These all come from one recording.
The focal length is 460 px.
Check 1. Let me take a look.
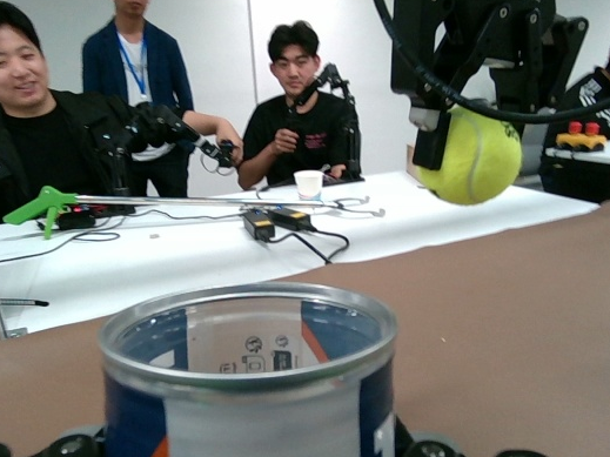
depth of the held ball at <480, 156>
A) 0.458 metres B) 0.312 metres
B) 0.312 metres
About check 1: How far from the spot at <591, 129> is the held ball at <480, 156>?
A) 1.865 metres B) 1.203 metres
A) 1.865 metres
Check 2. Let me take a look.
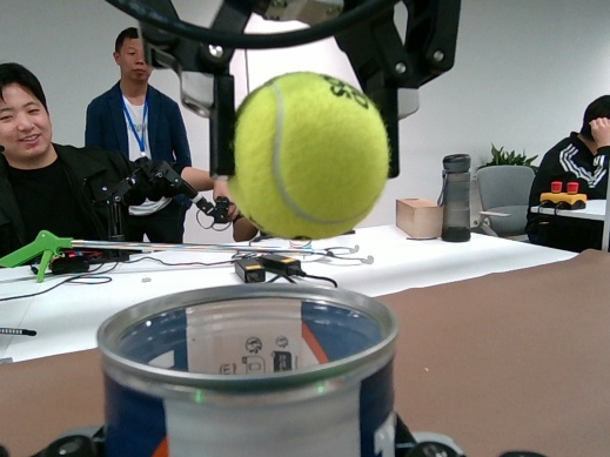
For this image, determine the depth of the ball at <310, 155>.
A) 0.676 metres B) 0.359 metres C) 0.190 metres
C) 0.190 metres
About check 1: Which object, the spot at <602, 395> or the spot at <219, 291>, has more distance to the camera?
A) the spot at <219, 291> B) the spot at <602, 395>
B) the spot at <602, 395>
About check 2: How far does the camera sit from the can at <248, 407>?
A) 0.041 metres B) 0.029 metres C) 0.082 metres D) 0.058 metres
C) 0.082 metres
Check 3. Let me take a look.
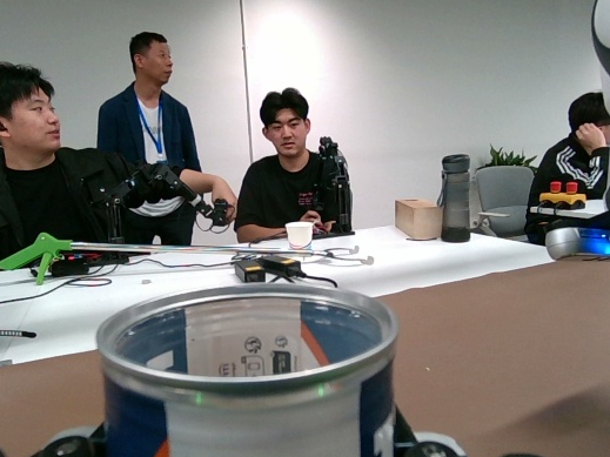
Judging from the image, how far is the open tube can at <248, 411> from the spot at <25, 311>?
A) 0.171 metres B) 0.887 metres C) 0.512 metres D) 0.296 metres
B) 0.887 metres
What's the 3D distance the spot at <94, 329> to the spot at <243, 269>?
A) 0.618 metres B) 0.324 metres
B) 0.324 metres
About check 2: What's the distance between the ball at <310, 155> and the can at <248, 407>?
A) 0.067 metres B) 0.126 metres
B) 0.126 metres
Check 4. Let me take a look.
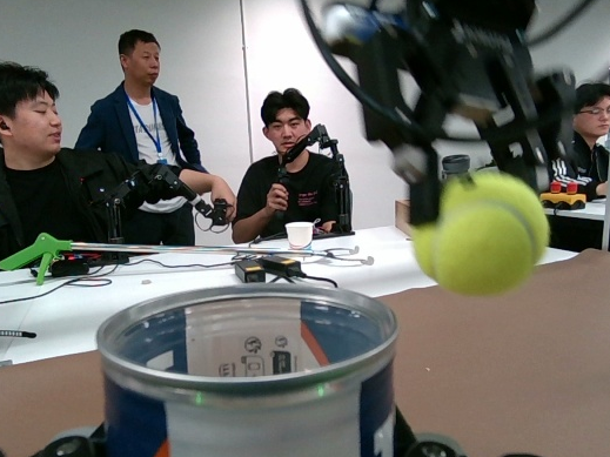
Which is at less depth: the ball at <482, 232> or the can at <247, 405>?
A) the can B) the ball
A) the can
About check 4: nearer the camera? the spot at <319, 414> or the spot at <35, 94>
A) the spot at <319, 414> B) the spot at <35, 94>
A) the spot at <319, 414>
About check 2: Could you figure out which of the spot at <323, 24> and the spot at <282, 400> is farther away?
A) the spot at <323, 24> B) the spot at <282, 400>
A) the spot at <323, 24>
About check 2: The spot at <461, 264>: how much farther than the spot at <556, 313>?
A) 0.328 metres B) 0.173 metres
A) 0.328 metres
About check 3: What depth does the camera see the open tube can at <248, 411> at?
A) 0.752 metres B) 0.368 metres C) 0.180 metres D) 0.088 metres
D) 0.088 metres
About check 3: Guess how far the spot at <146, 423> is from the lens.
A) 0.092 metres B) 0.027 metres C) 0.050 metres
A) 0.092 metres
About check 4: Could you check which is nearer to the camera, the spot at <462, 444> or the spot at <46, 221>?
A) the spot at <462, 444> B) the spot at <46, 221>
A) the spot at <462, 444>
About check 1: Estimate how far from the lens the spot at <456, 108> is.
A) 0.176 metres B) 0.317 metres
B) 0.317 metres
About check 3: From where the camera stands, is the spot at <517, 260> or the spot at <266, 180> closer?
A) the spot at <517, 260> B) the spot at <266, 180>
A) the spot at <517, 260>
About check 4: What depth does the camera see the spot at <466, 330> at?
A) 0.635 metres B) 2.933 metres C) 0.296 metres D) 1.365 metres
A) 0.635 metres
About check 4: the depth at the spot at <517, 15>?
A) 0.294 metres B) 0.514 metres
A) 0.294 metres
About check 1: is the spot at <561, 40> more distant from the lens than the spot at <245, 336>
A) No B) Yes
B) Yes
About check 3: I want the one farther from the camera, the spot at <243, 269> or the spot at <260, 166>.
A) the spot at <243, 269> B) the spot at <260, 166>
B) the spot at <260, 166>
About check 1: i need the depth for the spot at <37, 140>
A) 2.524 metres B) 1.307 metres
B) 1.307 metres
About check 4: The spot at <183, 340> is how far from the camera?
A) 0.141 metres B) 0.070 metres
A) 0.141 metres
